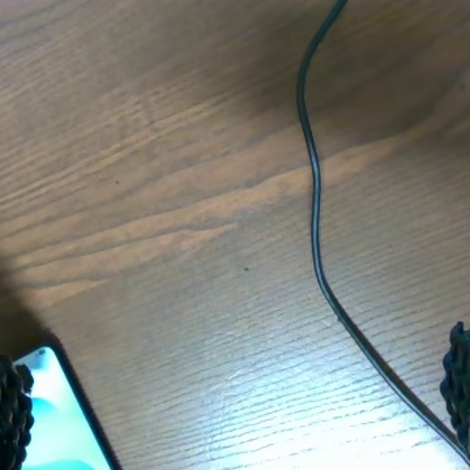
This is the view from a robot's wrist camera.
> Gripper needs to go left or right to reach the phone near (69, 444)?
left
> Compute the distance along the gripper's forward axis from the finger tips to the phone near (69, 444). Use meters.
0.140
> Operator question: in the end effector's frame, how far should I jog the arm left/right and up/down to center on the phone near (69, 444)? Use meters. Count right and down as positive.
-0.109, 0.193
